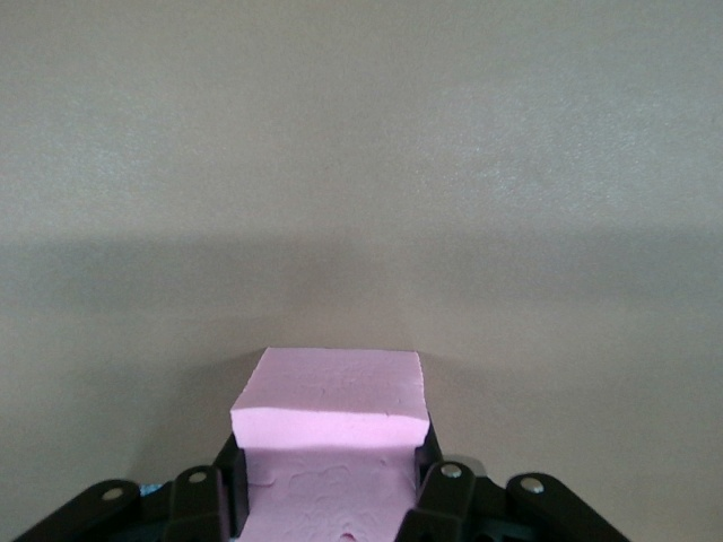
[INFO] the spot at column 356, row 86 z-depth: 16.9 centimetres
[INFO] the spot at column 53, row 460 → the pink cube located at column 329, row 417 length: 14.4 centimetres
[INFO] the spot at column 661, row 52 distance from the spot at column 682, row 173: 4.8 centimetres
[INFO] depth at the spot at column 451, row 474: 11.3 centimetres
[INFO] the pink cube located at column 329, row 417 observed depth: 12.3 centimetres
